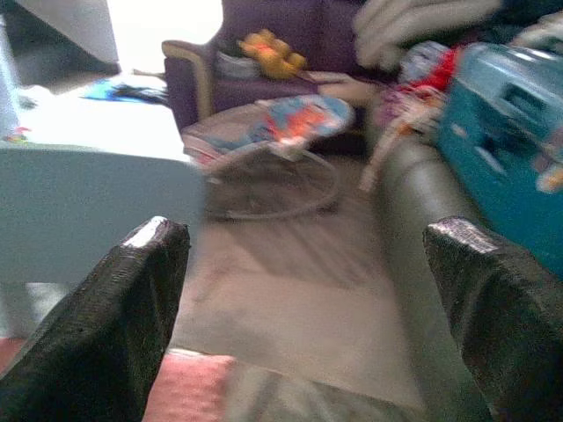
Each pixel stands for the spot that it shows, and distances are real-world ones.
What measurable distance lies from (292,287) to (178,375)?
0.61m

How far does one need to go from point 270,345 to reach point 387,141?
659mm

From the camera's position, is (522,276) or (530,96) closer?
(522,276)

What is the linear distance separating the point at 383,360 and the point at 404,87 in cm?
82.9

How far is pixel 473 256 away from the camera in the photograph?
78mm

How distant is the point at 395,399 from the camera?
0.83m

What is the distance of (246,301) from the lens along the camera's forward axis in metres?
1.01

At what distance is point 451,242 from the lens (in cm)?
8.8

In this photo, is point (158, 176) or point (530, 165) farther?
point (530, 165)

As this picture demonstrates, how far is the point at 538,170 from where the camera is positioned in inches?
21.24

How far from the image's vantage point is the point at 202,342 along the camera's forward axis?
90.2cm

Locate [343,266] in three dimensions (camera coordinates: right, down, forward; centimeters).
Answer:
(19.9, 19.0, 114.8)

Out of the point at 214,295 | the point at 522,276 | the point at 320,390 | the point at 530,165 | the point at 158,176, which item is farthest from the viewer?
the point at 214,295

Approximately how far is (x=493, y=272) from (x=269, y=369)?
34.67 inches

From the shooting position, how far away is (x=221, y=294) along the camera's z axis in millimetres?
1023

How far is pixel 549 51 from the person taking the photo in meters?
0.74

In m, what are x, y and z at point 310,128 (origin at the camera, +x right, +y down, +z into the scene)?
(0.107, -0.281, 1.292)

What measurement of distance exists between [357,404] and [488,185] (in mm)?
554

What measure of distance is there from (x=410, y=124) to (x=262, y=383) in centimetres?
78.8

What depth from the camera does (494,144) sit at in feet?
2.17

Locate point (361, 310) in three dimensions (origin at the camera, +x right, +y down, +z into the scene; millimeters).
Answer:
(227, 291, 1009)

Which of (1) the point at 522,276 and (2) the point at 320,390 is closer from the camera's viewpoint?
(1) the point at 522,276

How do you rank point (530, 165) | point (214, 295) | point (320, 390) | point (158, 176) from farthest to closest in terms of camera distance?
point (214, 295) → point (320, 390) → point (530, 165) → point (158, 176)
